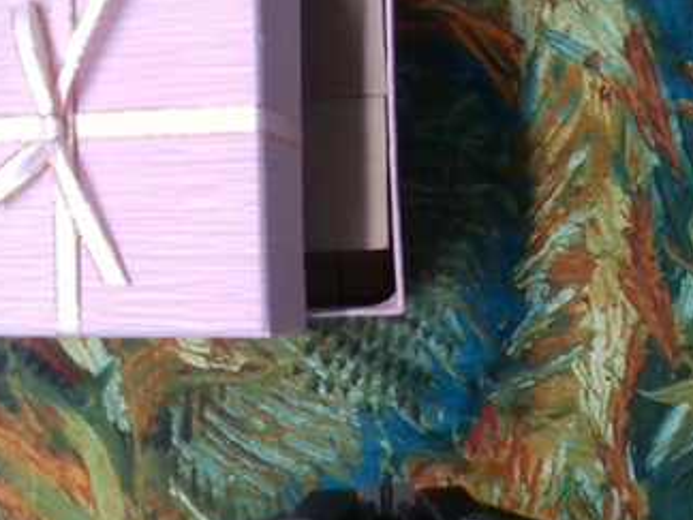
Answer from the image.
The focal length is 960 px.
Depth estimate for the gift box at (x=351, y=114), please.
Options: 524 mm | 361 mm
Answer:
361 mm
Guess how far the point at (x=668, y=518) is from the lens.
Options: 424 mm | 266 mm | 104 mm | 167 mm
Answer:
424 mm
Distance from camera to the point at (x=638, y=424): does it exceed 200 mm?
Options: Yes | No
Answer:
Yes
Is the casing at (x=90, y=114) farther from the camera than the point at (x=413, y=80)?
Options: No | Yes
Answer:
No
Determine whether the point at (x=232, y=416) is positioned farther from the camera than the point at (x=114, y=195).
Options: No | Yes
Answer:
Yes
Is it the case that the point at (x=170, y=480) is closer to the camera than the point at (x=240, y=58)?
Options: No | Yes
Answer:
No
